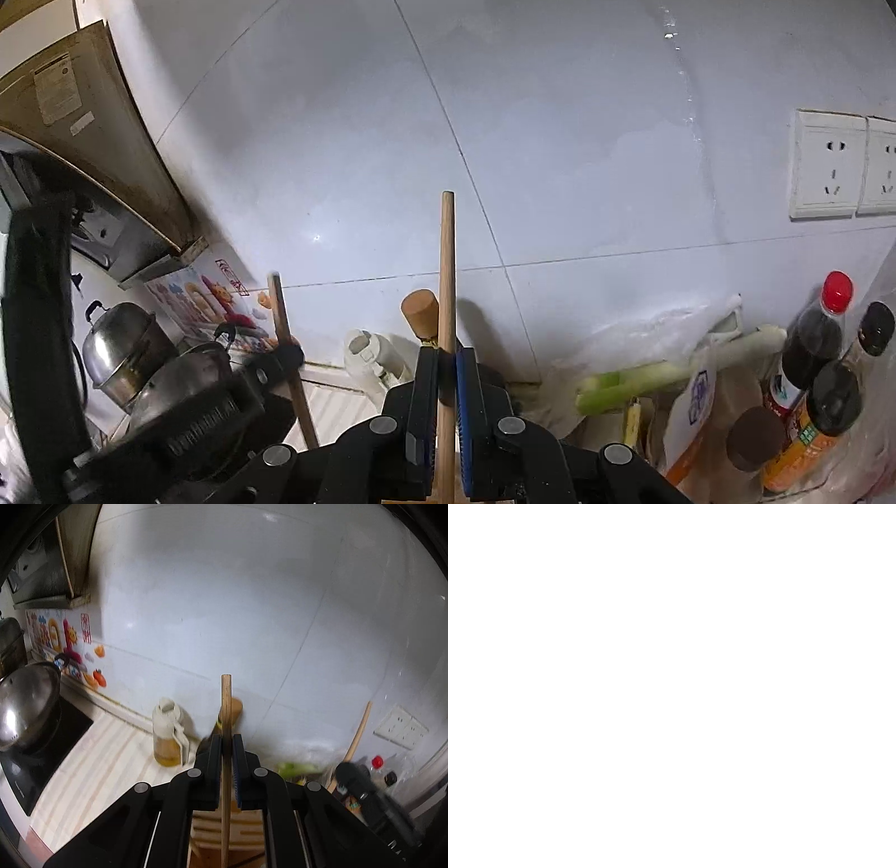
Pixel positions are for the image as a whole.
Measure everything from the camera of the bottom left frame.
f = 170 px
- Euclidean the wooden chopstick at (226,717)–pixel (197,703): 22.1 cm
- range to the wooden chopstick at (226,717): 12.7 cm
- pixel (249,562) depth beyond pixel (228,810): 5.9 cm
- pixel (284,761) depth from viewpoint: 32.3 cm
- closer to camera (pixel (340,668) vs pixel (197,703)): pixel (340,668)
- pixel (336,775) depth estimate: 10.7 cm
